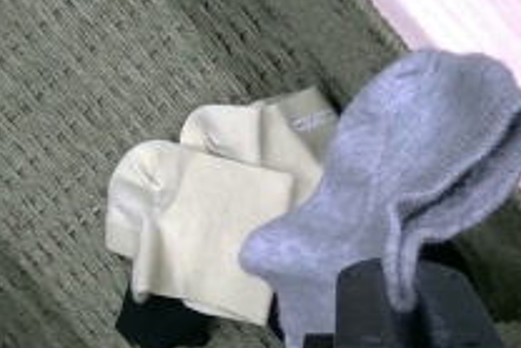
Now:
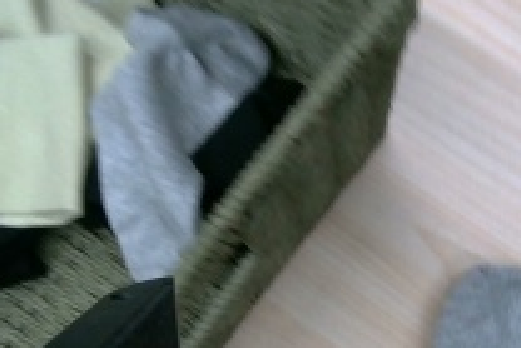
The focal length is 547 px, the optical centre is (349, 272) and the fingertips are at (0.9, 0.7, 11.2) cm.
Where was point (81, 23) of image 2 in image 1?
[291, 155]
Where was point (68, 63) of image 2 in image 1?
[281, 199]
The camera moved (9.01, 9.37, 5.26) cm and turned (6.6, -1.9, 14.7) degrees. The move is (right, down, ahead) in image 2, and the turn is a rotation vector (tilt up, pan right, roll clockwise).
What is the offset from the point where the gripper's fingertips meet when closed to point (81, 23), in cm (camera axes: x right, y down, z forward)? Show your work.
In image 1: (291, 155)
Lens distortion: small
With the camera's turn undone = (291, 155) rotated by (-6.6, 1.9, -14.7) degrees = (291, 235)
Parallax in y = 235 − 23 = 212 px
Pixels from centre = 235 − 272 = -37 px
Depth = (focal length × move down − pixels from centre × move ahead) / parallax = (547 × 9.37 − (-37) × 5.26) / 212 = (5125.39 − (-194.62)) / 212 = 5320.01 / 212 = 25.1 cm
Right of the camera = (x − centre x) × depth / focal length = (81 − 349) × 25.1 / 547 = -12.3 cm
Down from the camera = (y − centre y) × depth / focal length = (23 − 272) × 25.1 / 547 = -11.4 cm
Offset = (right, down, depth) − fingertips = (-12.3, -11.4, 25.1) − (0.9, 0.7, 11.2) = (-13.2, -12.1, 13.9) cm
If I closed now, would that point be between the fingertips? no
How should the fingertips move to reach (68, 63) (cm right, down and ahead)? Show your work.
In image 1: (281, 199)
Lens distortion: small
With the camera's turn undone = (281, 199) rotated by (-6.6, 1.9, -14.7) degrees = (291, 279)
Parallax in x = 291 − 68 = 223 px
Pixels from centre = 291 − 349 = -58 px
Depth = (focal length × move right − pixels from centre × move ahead) / parallax = (547 × 9.01 − (-58) × 5.26) / 223 = (4928.47 − (-305.08)) / 223 = 5233.55 / 223 = 23.5 cm
Right of the camera ≈ -12.2 cm
Down from the camera ≈ -9.1 cm
Offset = (right, down, depth) − fingertips = (-12.2, -9.1, 23.5) − (0.9, 0.7, 11.2) = (-13.1, -9.8, 12.3) cm
If I closed now, would that point be between the fingertips? no
